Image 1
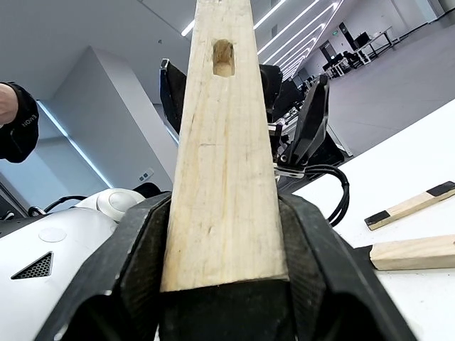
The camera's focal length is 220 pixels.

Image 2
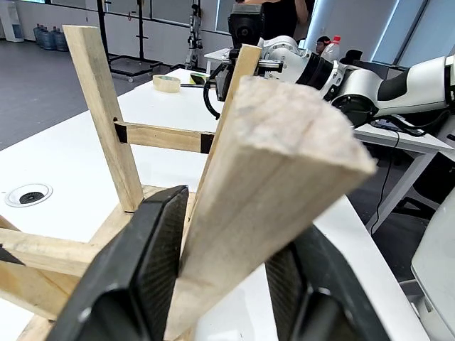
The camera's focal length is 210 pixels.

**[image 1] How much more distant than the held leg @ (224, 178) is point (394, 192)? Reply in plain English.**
With the held leg @ (224, 178) set to zero depth, point (394, 192) sits at 0.34 meters.

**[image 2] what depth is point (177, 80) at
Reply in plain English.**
The camera sees point (177, 80) at a depth of 0.91 meters.

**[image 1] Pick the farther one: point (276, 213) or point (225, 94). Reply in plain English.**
Seen from the camera, of point (276, 213) and point (225, 94) the further one is point (225, 94).

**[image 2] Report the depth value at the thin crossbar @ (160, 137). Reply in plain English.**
The thin crossbar @ (160, 137) lies at roughly 0.25 meters from the camera.

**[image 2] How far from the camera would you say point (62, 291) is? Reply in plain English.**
In camera coordinates, point (62, 291) has a depth of 0.16 meters.

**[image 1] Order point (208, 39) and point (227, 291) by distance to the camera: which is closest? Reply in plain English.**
Comparing point (208, 39) with point (227, 291), the nearer to the camera is point (227, 291).

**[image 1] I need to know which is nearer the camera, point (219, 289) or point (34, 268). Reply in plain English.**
When point (219, 289) and point (34, 268) are compared by distance to the camera, the closer is point (219, 289).

